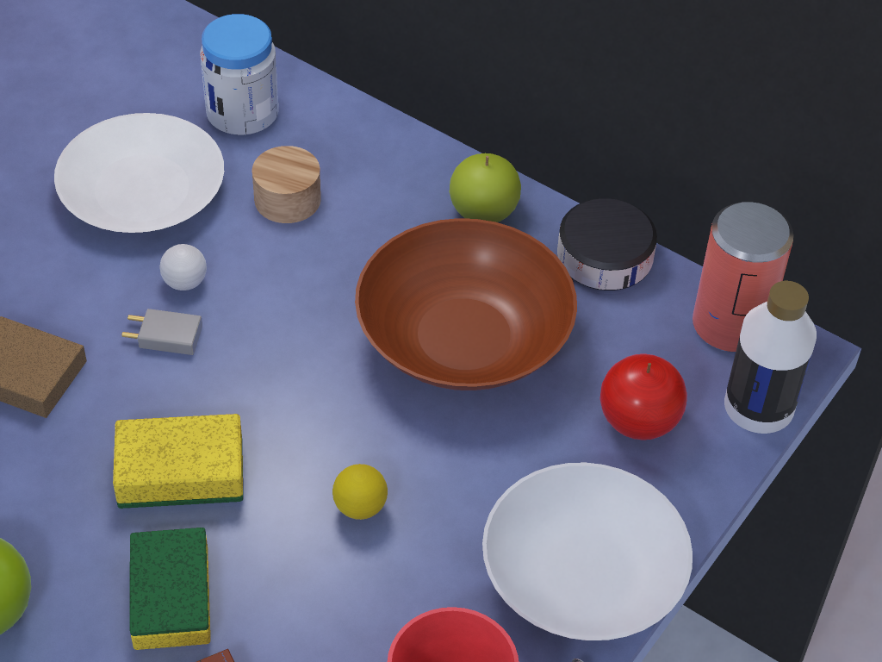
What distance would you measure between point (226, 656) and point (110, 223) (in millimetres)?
456

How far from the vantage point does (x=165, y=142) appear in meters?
1.63

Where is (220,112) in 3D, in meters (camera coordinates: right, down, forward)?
(-0.203, -0.201, 1.626)

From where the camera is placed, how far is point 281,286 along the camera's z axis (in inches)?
60.27

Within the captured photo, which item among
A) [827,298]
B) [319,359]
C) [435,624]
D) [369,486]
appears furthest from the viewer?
[827,298]

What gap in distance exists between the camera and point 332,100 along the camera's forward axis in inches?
66.29

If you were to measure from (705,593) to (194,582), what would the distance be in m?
1.04

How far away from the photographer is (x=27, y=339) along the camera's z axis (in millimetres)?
1457

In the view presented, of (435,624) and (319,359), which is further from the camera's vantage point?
(319,359)

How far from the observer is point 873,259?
1661 millimetres

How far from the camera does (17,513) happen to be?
4.506 feet

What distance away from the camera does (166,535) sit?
133.2 centimetres

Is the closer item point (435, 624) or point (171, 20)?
point (435, 624)

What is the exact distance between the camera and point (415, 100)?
1.92 metres

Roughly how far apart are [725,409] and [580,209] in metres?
0.23

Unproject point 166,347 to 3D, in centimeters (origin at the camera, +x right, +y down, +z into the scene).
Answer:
(-22.9, 1.4, 147.5)

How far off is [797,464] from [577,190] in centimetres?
38.7
